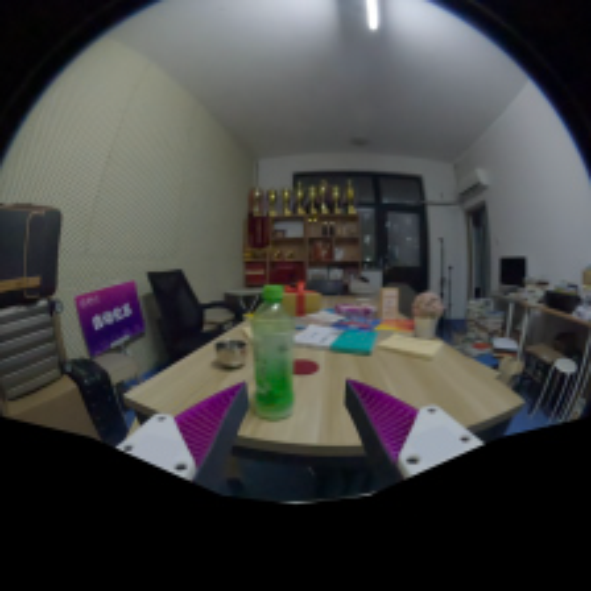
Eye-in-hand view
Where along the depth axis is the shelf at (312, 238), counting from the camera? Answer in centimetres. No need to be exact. That's 353 cm.
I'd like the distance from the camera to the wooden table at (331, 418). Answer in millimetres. 342 mm from the camera.
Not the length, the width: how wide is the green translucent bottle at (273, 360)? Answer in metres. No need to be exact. Best guess: 0.05 m.
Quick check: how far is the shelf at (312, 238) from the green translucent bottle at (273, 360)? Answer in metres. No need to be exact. It's about 3.36 m.
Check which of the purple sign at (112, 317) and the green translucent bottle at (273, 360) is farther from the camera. It would be the purple sign.
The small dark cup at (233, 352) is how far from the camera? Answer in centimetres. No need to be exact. I'd say 52 cm.
